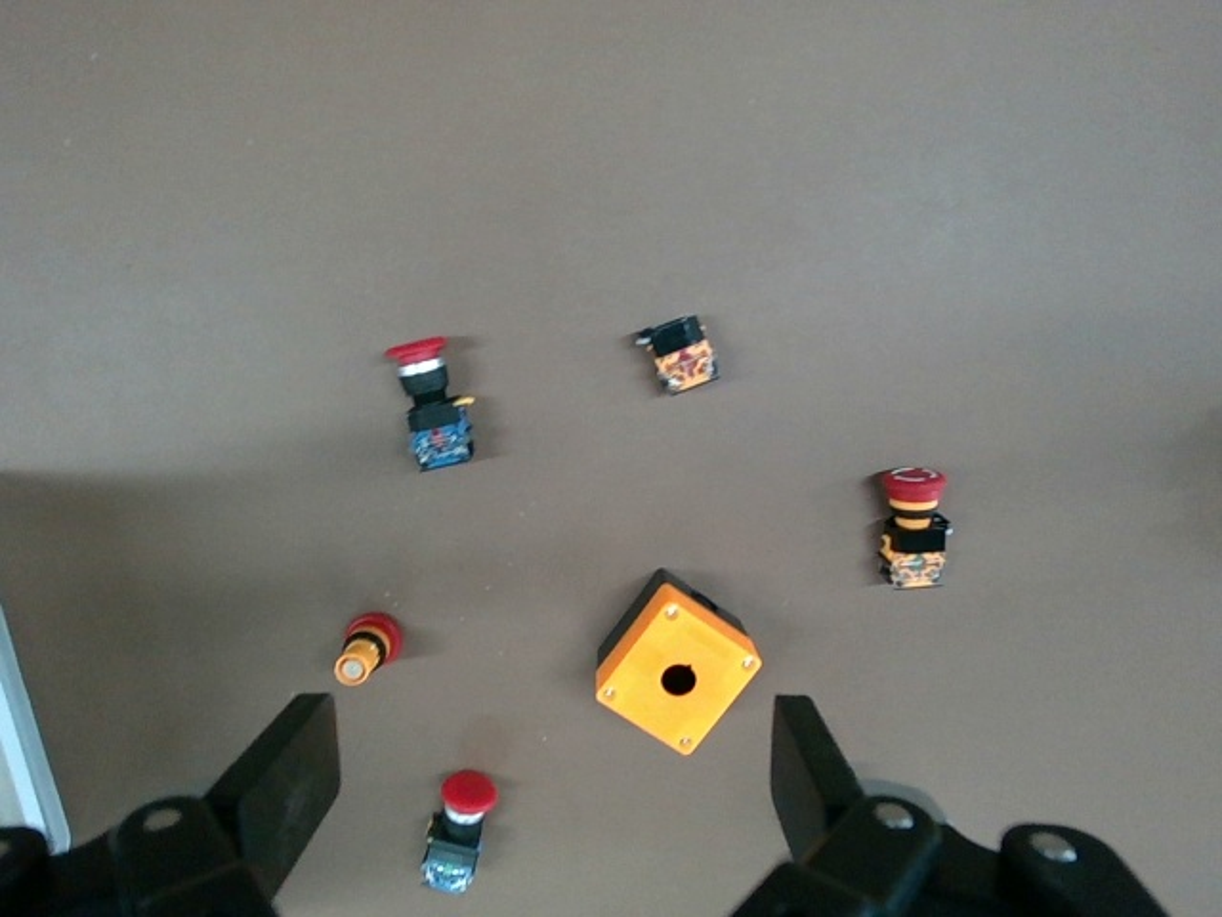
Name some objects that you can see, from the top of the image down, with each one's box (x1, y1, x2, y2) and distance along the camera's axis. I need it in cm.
1. red emergency stop button: [386, 336, 447, 367]; 43.9 cm
2. red emergency stop button: [882, 468, 947, 502]; 46.7 cm
3. yellow button box: [596, 569, 762, 755]; 44.6 cm
4. red emergency stop button: [441, 770, 498, 818]; 50.8 cm

